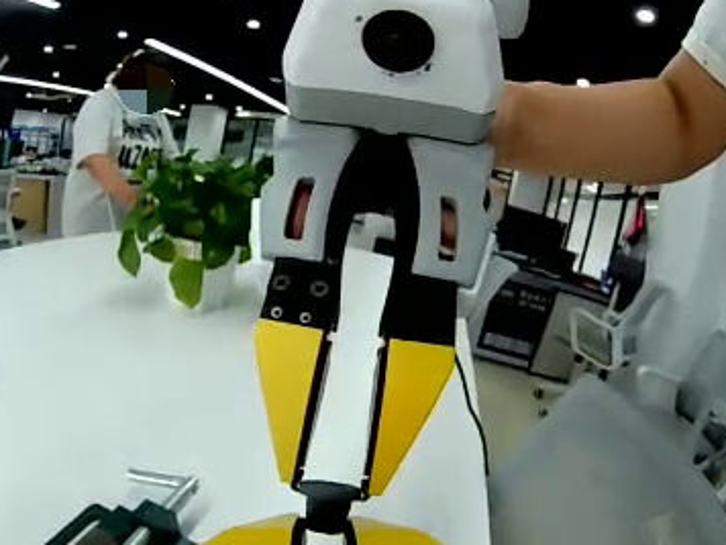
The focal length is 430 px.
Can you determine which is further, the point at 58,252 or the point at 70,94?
the point at 70,94

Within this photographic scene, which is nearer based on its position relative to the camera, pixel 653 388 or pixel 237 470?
pixel 237 470

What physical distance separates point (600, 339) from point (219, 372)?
223.2 centimetres

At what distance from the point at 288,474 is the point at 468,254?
3.55 inches

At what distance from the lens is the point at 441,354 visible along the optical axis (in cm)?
12.6

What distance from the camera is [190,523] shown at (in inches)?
10.94

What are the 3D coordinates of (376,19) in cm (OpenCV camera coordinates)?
(0.6, -7.8, 11.7)

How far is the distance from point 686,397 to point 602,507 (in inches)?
78.64

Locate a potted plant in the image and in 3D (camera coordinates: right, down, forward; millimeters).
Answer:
(188, 207), at (-293, -118, 690)

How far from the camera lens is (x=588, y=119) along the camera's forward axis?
9.58 inches

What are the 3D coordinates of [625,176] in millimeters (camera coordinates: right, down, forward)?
(188, -74, 264)

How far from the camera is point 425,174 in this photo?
156 millimetres

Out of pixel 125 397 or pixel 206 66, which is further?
pixel 206 66

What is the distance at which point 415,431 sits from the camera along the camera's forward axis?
11.7 cm

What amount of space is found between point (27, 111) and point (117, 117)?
467.5 centimetres

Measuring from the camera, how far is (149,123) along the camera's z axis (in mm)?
1605

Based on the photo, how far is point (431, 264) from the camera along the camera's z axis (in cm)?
13.9

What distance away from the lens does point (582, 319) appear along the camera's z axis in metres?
2.268
